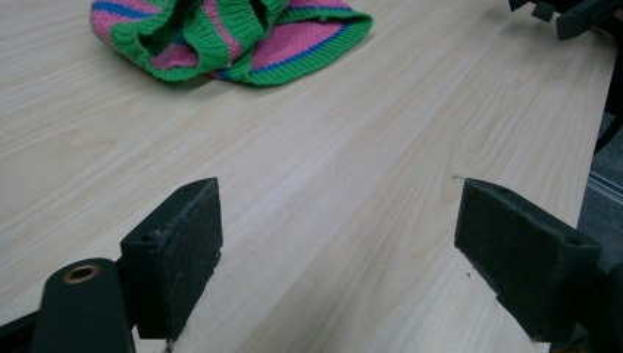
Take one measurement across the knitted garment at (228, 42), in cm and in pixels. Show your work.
Physical size: about 18.5 cm
Edge pixels: (106, 42), (357, 42)
Size in pixels = 357 - 106 = 251 px
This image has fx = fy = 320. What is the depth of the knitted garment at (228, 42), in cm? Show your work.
Distance = focal length * physical size / size in pixels = 320 * 18.5 / 251 = 23.6 cm
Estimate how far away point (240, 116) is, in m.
0.206
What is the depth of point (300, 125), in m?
0.208
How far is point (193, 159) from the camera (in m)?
0.181
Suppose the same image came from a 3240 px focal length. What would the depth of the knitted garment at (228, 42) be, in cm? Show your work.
Distance = focal length * physical size / size in pixels = 3240 * 18.5 / 251 = 238.8 cm
